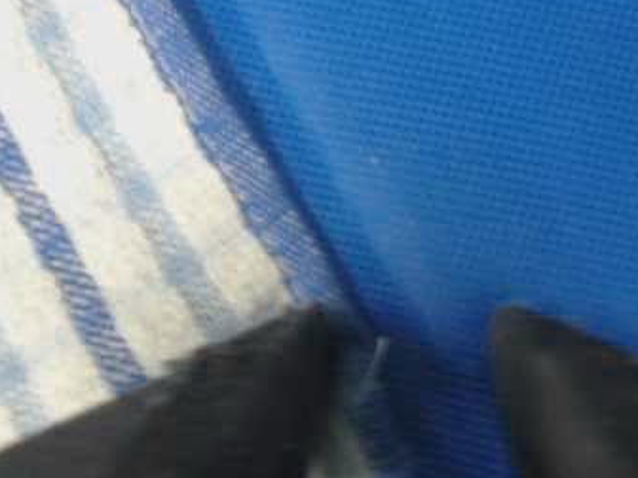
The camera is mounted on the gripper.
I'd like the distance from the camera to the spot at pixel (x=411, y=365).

Around 0.164 metres.

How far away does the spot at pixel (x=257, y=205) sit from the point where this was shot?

Around 0.164 metres.

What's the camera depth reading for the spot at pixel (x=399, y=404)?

Around 0.164 metres.

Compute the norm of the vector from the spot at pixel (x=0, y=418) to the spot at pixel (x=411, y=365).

Around 0.055 metres.

